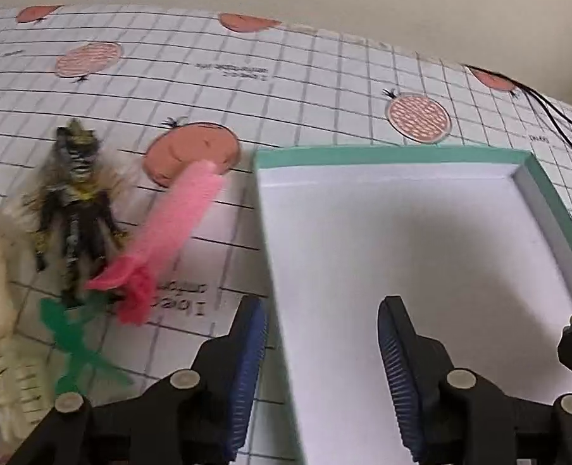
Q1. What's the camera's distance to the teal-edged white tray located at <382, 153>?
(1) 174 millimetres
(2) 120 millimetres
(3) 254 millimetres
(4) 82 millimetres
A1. (3)

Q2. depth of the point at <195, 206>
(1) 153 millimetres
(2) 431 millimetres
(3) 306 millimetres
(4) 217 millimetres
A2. (4)

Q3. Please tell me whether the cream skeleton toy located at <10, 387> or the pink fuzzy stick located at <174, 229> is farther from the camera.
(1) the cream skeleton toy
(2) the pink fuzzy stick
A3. (2)

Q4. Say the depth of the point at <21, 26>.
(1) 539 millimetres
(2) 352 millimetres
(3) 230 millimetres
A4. (2)

